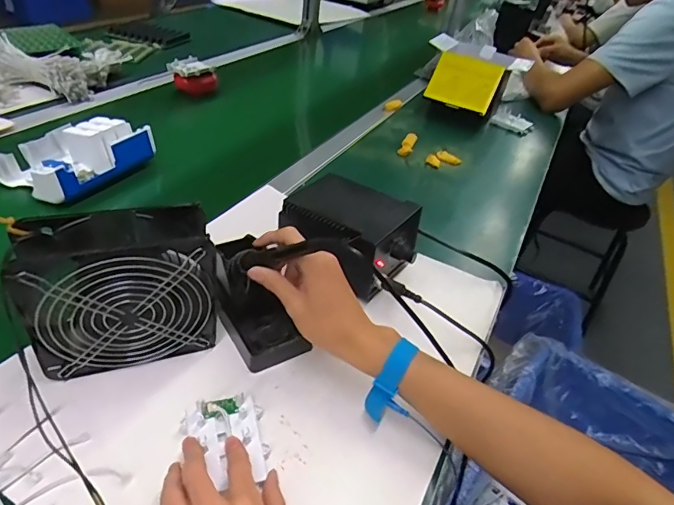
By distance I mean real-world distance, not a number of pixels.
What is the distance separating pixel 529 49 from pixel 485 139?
469 mm

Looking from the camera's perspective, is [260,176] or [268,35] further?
[260,176]

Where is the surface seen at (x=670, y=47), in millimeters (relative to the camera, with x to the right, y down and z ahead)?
(625, -384, 871)

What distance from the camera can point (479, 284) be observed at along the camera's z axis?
60.7 cm

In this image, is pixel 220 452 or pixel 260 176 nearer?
pixel 220 452

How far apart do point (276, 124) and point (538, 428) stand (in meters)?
1.497

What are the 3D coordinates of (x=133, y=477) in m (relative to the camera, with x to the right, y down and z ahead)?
(-0.162, 0.179, 0.370)

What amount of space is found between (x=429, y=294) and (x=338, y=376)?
195 mm

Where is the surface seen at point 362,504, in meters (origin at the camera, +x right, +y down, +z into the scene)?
(0.021, 0.209, 0.386)

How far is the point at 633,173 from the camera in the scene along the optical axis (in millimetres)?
1183

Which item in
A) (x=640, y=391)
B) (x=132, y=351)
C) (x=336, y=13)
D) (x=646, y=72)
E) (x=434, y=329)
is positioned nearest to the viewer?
(x=132, y=351)

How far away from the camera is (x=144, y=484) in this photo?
0.366 m

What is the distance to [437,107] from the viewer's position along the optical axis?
3.325 feet

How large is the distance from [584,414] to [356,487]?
0.517 m

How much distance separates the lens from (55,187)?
0.591 meters

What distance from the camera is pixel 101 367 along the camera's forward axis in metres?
0.422

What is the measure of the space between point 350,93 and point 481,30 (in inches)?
33.22

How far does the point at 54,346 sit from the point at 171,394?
0.362 ft

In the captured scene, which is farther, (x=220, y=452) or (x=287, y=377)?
(x=287, y=377)

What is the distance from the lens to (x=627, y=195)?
121.8 cm

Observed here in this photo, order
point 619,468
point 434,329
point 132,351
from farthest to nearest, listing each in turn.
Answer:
1. point 434,329
2. point 132,351
3. point 619,468

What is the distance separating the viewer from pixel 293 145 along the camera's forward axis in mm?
1737

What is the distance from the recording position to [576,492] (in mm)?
347
